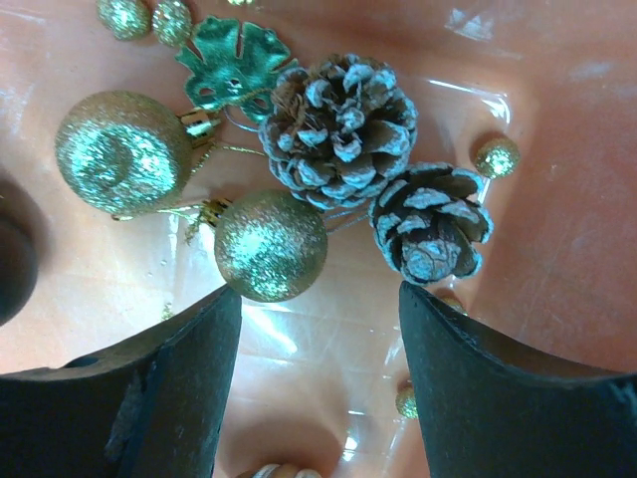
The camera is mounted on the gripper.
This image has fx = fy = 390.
[INFO] the small pine cone @ [336, 136] camera distance: 97 mm.
[INFO] the small pine cone @ [336, 136] L-R distance from jaws: Right: 5 mm.
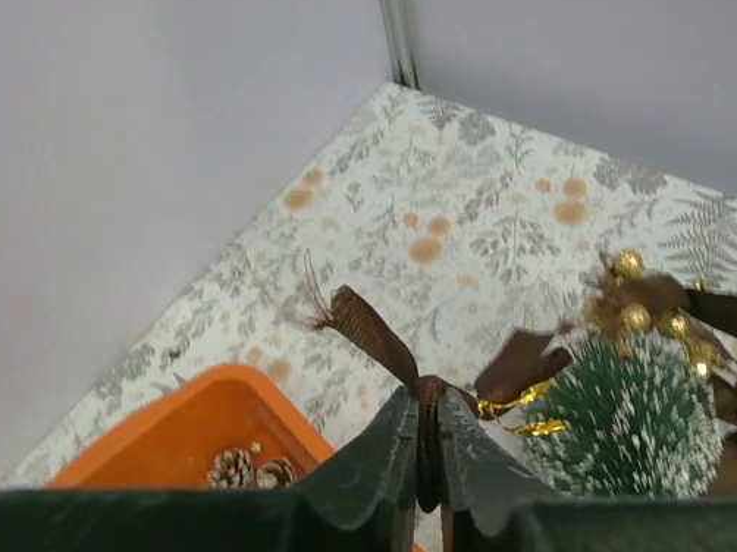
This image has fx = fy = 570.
[INFO] the glittery gold ball @ [629, 263] camera distance: 279 mm.
[INFO] the glittery gold ball @ [629, 263] L-R distance from jaws: Right: 96 mm.
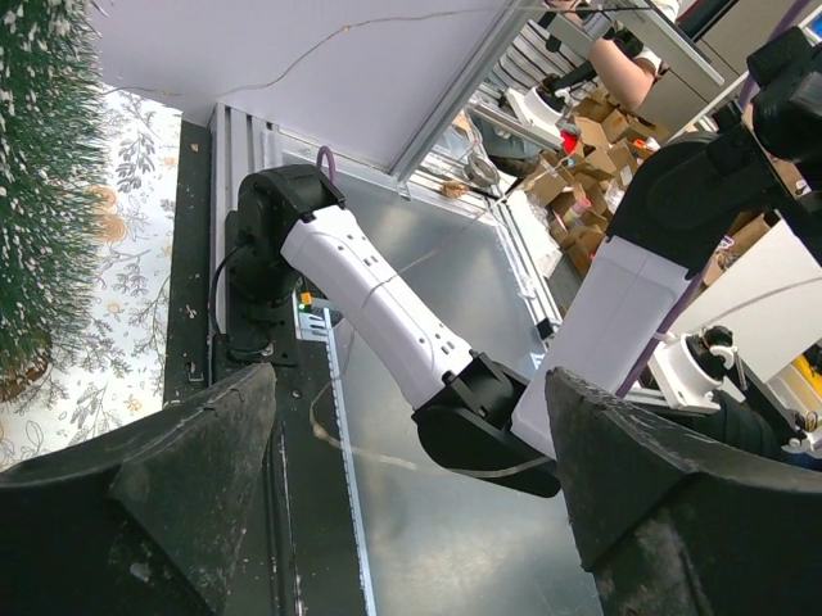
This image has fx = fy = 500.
[INFO] the tree camera distance: 170 mm.
[INFO] the tree L-R distance from jaws: Left: 122 mm.
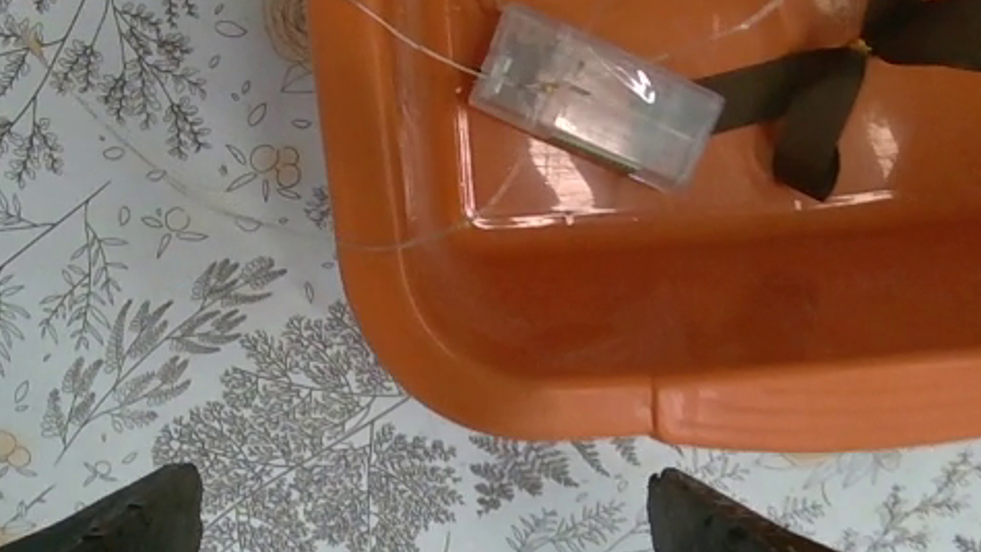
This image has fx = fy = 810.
[INFO] the orange tub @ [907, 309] camera distance: 224 mm.
[INFO] the brown ribbon L-R distance from jaws: Right: 152 mm.
